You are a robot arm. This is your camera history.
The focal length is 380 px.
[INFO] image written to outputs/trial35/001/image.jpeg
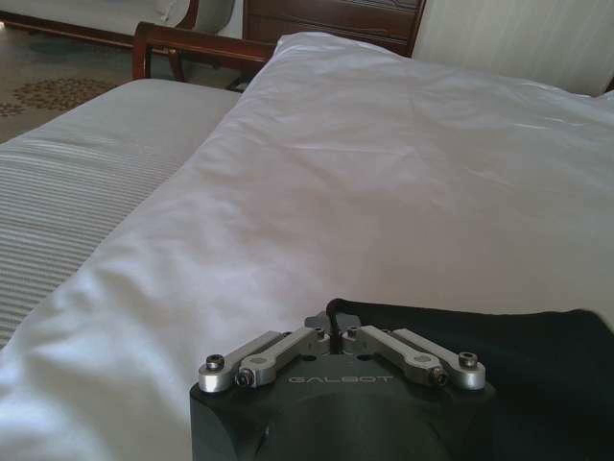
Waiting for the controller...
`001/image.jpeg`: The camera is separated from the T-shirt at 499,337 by 26.6 cm.
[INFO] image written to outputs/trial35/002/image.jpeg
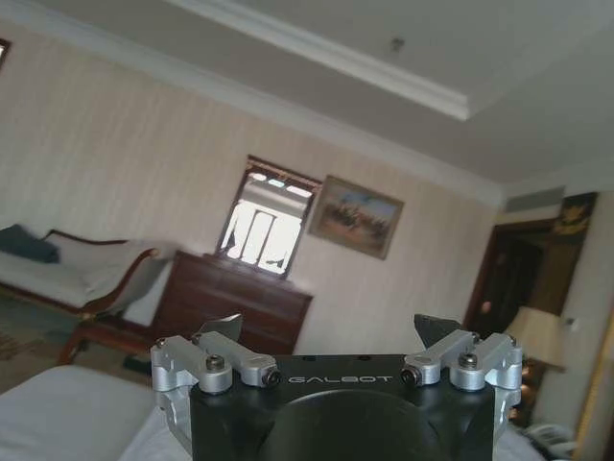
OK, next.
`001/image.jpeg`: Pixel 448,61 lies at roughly 279.0 cm from the camera.
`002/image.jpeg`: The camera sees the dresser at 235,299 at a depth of 294.6 cm.
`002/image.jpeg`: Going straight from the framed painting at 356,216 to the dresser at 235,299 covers 134.8 cm.
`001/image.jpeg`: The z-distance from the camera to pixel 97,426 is 19.0 cm.
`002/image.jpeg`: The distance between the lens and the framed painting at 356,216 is 353.0 cm.
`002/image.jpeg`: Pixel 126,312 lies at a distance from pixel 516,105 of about 328.8 cm.
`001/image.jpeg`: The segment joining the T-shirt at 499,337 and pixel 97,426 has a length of 25.5 cm.
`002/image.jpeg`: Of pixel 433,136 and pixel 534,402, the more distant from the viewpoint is pixel 433,136.
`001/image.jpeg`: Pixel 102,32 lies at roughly 235.1 cm from the camera.
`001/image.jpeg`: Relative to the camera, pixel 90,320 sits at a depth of 24.3 cm.
